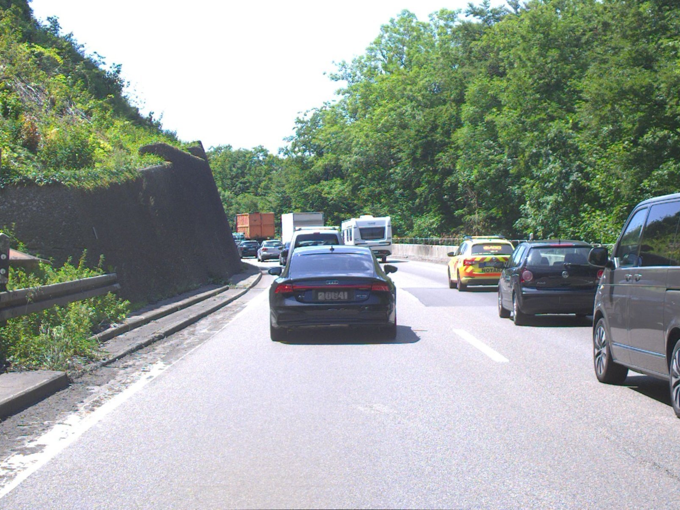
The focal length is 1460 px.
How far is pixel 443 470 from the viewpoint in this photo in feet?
32.0

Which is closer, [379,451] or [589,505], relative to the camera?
[589,505]

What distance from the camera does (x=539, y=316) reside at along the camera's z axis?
78.9 feet

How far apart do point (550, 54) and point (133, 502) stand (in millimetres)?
64550

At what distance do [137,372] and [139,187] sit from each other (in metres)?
16.1

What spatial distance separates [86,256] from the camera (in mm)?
24739

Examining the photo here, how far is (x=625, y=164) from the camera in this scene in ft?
197

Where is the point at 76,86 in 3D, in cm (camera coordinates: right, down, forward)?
(-949, -604, 5243)

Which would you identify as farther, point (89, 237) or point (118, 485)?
point (89, 237)

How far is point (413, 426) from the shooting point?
12.0 metres

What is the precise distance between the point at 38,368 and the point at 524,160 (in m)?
58.3

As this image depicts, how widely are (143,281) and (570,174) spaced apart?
165 feet

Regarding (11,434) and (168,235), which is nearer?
(11,434)

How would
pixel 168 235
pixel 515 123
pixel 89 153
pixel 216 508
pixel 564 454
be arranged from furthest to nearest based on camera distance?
pixel 515 123 > pixel 168 235 > pixel 89 153 > pixel 564 454 > pixel 216 508

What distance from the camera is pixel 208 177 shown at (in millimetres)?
54060

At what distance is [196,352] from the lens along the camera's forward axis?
799 inches

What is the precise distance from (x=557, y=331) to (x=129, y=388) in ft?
34.4

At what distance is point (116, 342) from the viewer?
66.6 feet

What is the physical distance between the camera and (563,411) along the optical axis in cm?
1305

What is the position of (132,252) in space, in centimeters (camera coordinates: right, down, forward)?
(-405, -4, 2849)

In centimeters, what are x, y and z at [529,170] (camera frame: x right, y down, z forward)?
(945, -418, 7250)

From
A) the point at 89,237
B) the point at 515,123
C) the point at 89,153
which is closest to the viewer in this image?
the point at 89,237

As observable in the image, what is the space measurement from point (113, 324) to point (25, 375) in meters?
7.45
